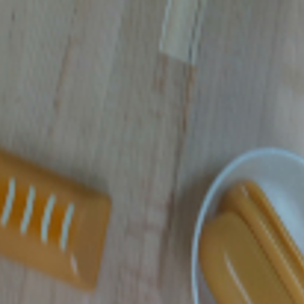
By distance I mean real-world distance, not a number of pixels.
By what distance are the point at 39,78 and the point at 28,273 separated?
0.385 feet

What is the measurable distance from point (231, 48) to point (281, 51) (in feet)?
0.139

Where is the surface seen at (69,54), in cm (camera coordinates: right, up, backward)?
(-7.0, 6.2, -30.6)

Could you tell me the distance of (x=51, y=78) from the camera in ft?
0.993

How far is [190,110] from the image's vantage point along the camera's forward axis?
0.992ft

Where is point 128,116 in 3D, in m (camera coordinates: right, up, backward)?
(-0.020, 0.022, -0.302)

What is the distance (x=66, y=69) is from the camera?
0.304 meters

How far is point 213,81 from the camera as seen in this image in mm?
306

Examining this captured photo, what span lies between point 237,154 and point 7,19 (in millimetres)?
210

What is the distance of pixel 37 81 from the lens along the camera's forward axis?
0.990ft

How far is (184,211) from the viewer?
0.291 meters

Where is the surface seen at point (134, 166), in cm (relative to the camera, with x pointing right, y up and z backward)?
(-1.4, -0.9, -29.5)

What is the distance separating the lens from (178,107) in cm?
30.3

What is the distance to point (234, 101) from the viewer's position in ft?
0.997

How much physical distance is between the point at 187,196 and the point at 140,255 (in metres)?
0.051

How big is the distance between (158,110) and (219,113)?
5.1cm

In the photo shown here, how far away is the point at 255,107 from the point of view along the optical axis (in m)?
0.303

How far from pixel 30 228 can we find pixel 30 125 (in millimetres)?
72
